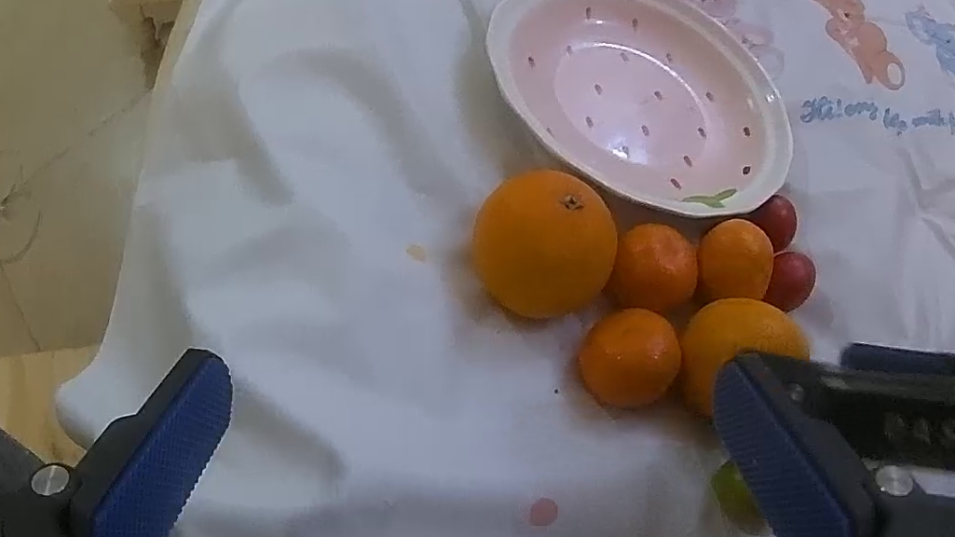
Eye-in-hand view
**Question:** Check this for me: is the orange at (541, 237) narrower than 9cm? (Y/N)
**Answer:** Y

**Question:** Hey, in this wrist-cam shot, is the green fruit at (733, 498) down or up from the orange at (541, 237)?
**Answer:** Down

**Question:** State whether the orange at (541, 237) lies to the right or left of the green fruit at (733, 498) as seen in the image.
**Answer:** Left

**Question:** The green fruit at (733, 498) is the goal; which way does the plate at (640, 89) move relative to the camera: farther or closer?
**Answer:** Closer

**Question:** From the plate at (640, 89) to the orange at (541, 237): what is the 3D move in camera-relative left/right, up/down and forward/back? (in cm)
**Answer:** Left 8.0cm / down 8.4cm / back 12.8cm

